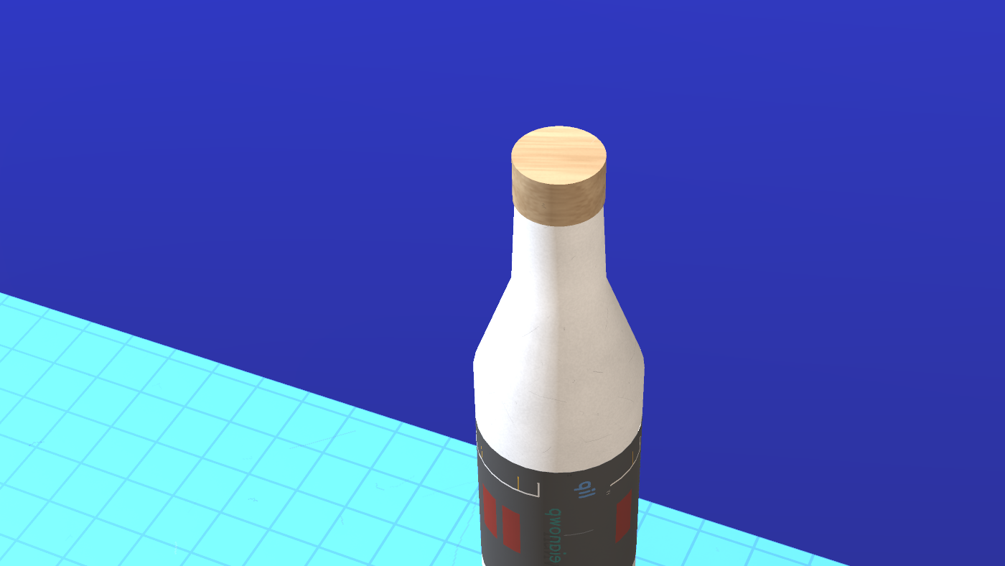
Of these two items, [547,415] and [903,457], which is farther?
[903,457]

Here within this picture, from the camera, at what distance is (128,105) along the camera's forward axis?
1.271 metres

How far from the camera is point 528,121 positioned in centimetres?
111.9

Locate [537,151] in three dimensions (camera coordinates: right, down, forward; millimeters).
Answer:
(11, -42, 561)

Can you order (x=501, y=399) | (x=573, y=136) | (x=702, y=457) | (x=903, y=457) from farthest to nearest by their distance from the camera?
(x=702, y=457)
(x=903, y=457)
(x=501, y=399)
(x=573, y=136)

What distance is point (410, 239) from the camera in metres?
1.235

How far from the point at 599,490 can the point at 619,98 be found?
0.489 m

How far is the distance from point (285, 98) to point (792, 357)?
14.98 inches

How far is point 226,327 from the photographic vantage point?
138.8cm

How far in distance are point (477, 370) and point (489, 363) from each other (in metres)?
0.011

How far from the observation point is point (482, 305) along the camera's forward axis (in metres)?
1.247

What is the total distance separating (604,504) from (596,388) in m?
0.057

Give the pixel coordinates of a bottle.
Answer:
(558, 375)

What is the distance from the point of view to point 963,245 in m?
1.037

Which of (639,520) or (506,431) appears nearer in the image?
(506,431)

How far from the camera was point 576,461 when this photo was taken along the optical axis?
0.611m

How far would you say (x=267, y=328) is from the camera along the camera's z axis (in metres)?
1.367

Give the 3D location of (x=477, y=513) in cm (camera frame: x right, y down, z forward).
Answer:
(-1.1, 9.8, 75.2)
